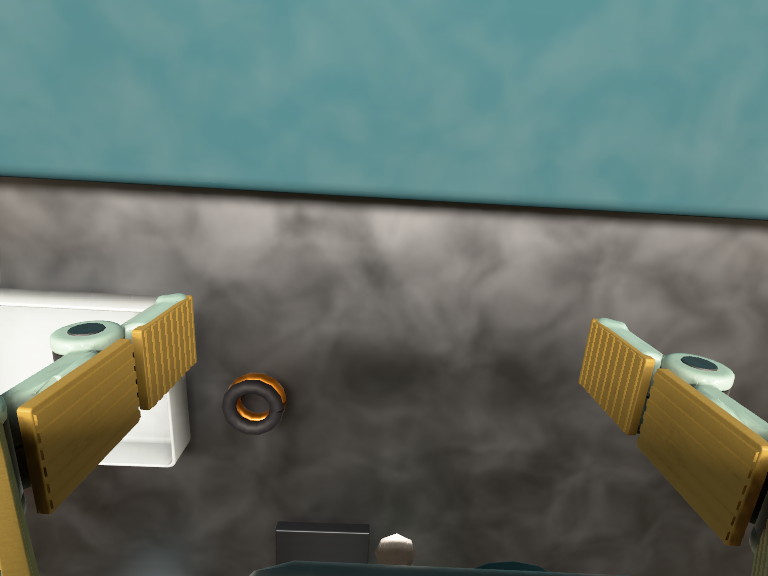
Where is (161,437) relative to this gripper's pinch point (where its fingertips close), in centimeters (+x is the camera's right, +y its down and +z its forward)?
(-20.1, 11.0, 19.5)

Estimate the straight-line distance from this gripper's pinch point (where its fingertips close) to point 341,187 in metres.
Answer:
0.14

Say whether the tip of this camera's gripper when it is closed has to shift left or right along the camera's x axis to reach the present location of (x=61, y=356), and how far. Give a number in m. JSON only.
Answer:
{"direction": "left", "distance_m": 0.108}

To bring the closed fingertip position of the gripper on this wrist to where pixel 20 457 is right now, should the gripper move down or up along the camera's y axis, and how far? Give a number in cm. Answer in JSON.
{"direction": "down", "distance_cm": 2.2}

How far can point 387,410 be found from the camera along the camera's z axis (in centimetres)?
39.9

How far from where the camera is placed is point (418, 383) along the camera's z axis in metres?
0.39

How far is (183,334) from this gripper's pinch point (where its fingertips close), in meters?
0.09

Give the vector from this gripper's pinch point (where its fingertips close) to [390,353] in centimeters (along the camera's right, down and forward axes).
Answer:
(0.2, 3.3, 17.9)

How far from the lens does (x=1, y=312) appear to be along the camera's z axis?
0.36 metres

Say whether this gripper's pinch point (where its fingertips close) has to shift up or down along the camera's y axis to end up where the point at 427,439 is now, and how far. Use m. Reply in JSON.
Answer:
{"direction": "down", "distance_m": 0.115}

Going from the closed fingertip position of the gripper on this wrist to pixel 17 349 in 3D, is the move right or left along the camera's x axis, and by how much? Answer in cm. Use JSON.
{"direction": "left", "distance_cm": 30.7}

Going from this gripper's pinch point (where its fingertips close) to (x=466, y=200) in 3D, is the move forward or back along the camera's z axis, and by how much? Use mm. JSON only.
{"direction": "forward", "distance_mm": 104}

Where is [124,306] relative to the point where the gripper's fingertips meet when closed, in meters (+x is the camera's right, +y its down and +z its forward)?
(-0.196, -0.009, 0.129)

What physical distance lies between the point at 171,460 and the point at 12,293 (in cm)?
18.0

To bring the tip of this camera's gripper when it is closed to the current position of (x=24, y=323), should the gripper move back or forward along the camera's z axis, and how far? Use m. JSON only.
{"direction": "forward", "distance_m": 0.161}

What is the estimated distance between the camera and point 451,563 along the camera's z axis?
1.487 ft

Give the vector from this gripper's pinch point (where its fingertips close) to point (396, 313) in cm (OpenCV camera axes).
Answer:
(0.7, -0.2, 16.8)

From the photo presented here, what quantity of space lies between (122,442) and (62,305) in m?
0.14

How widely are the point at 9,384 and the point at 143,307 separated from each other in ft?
0.53

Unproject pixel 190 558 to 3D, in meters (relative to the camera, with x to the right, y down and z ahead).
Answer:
(-0.192, 0.269, 0.445)
